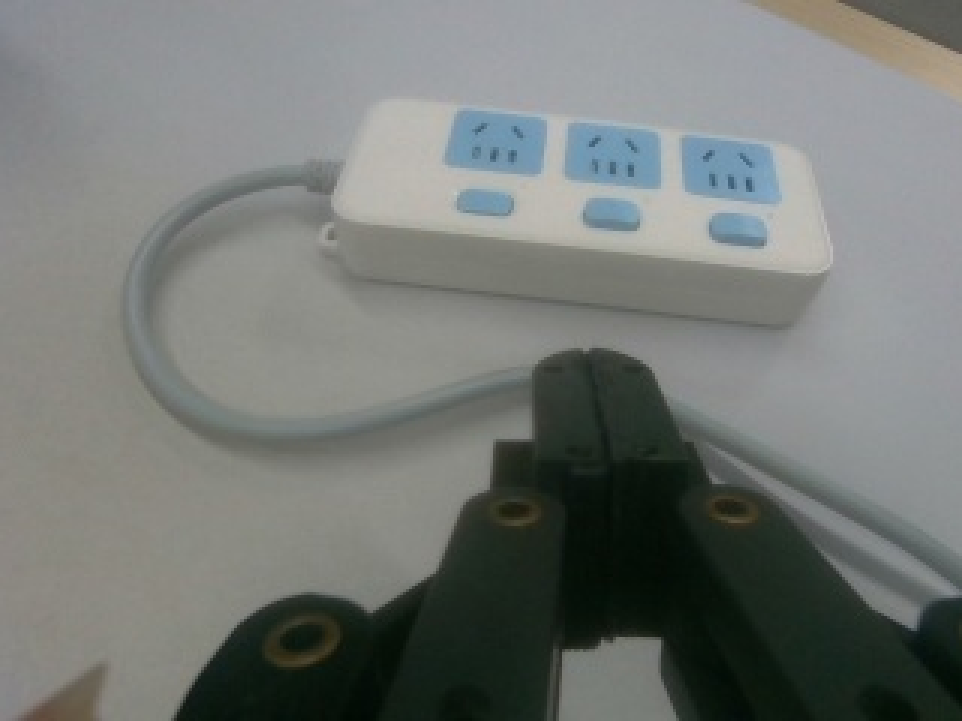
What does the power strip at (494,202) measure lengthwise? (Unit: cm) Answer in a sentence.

The physical length of the power strip at (494,202) comes to roughly 16.3cm.

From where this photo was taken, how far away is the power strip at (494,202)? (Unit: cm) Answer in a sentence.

The distance from the camera to the power strip at (494,202) is 21.6cm.

